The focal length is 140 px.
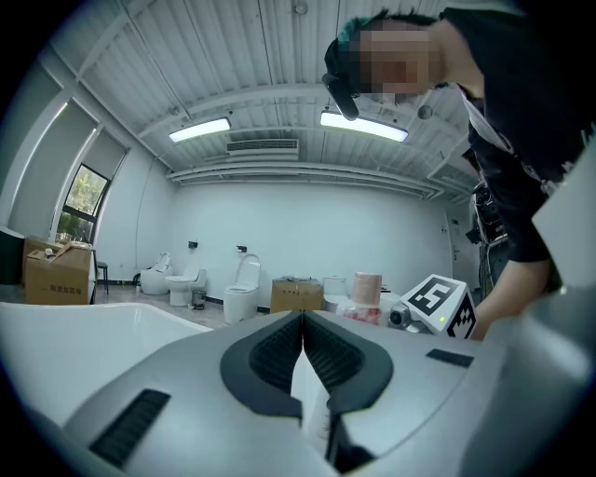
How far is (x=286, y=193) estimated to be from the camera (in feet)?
9.449

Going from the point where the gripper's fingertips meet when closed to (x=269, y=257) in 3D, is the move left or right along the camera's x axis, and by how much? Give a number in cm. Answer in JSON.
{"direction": "left", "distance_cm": 55.5}

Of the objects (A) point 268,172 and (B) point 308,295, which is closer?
(B) point 308,295

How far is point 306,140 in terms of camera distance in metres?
2.241

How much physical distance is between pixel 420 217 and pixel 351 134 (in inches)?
96.61

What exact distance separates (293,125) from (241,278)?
275.3 centimetres

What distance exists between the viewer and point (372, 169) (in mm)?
2691

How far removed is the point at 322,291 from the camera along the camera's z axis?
1786 mm

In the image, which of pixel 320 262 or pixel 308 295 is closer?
pixel 308 295

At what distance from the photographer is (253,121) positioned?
1.870 meters

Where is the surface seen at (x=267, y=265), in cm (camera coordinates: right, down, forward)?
(-57.9, 48.4, 260.9)

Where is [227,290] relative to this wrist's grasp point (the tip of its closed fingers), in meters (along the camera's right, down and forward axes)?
(-0.970, 0.638, 1.631)

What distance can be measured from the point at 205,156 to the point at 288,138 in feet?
6.608

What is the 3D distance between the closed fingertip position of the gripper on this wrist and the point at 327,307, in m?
1.966

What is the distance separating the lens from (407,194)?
9.169ft

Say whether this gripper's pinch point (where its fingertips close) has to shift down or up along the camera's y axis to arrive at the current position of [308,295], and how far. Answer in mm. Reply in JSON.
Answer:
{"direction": "down", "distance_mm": 621}

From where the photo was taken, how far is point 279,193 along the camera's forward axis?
2.885 metres

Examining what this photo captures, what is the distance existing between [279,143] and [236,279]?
2.511 meters

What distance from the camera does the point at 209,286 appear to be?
8.297 ft

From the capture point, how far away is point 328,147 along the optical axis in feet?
7.703

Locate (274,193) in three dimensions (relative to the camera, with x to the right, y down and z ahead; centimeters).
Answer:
(-51.1, -99.0, 288.9)

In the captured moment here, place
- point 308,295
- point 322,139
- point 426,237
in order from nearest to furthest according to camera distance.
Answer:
point 308,295, point 322,139, point 426,237

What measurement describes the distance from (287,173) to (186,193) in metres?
2.681

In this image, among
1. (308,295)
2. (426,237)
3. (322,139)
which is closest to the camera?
(308,295)

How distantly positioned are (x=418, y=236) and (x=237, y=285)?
152.36 inches

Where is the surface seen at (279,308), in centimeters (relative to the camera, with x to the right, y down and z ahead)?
(-23.6, 89.1, 169.1)
